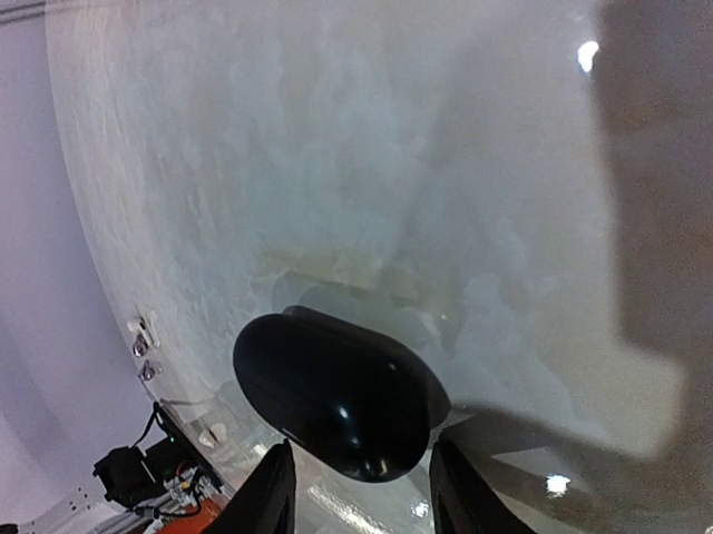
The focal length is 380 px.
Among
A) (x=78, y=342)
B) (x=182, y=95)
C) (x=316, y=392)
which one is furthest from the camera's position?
(x=78, y=342)

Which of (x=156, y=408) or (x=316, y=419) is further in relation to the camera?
(x=156, y=408)

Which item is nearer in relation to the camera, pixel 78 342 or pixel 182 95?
pixel 182 95

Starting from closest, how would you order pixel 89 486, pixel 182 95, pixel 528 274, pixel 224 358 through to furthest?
pixel 528 274 < pixel 182 95 < pixel 224 358 < pixel 89 486

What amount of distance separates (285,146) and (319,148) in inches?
0.48

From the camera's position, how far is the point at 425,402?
0.087 meters

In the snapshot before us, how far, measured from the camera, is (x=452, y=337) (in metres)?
0.078

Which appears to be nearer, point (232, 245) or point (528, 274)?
point (528, 274)

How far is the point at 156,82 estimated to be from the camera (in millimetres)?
132

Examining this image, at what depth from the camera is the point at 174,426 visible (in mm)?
515

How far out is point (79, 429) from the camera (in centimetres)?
55.9

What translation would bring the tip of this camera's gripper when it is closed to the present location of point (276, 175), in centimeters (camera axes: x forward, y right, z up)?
(0.5, -2.3, 7.7)

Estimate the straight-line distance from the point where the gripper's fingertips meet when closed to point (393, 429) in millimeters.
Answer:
23

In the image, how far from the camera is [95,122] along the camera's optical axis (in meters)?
0.233

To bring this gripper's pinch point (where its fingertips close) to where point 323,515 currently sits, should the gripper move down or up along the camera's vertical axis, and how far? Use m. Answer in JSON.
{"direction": "down", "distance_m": 0.099}

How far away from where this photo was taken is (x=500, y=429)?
0.255 ft

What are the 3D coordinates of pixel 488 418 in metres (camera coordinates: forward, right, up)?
(0.079, 0.030, -0.035)

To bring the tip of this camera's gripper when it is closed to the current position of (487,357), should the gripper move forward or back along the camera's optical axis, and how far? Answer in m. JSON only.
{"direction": "back", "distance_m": 0.020}

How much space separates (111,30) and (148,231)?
124 mm

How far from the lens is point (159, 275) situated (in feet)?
0.717

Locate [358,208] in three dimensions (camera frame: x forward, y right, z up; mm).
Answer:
(83, 0, 13)

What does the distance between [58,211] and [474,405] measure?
27.25 inches

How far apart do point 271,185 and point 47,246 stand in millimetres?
638

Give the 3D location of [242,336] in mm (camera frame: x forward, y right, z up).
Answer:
(107, -34, -21)

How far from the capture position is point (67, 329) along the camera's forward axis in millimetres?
534

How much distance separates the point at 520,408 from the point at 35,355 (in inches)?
29.42

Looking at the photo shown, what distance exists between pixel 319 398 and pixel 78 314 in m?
0.678
